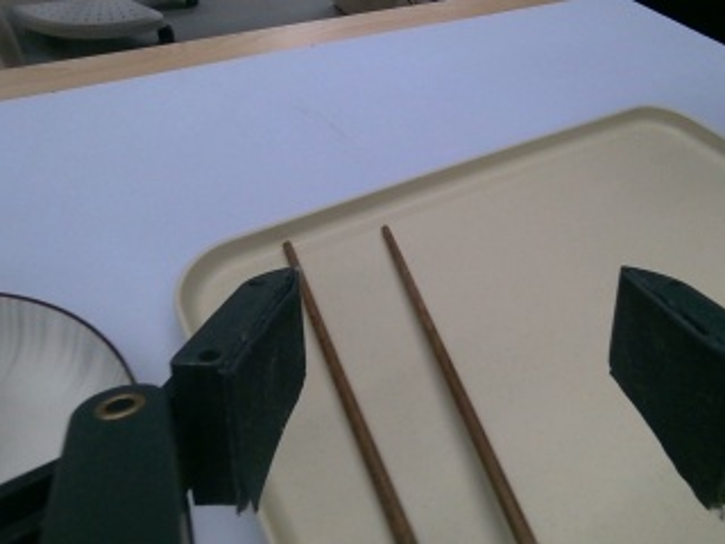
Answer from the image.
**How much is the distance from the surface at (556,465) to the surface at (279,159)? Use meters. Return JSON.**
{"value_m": 0.239}

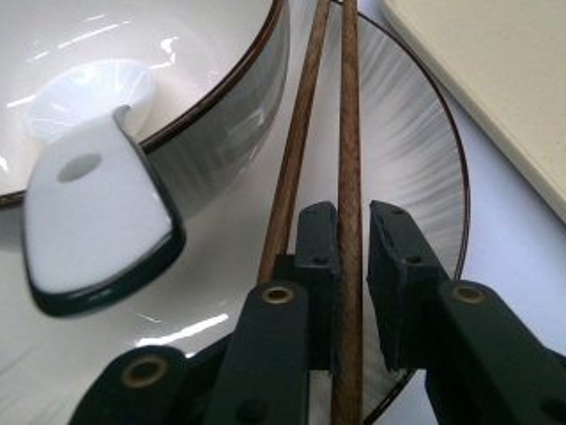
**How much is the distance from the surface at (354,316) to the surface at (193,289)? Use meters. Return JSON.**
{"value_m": 0.063}

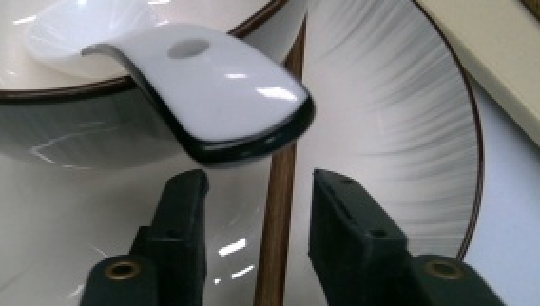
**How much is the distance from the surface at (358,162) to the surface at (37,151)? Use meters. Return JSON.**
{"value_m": 0.099}

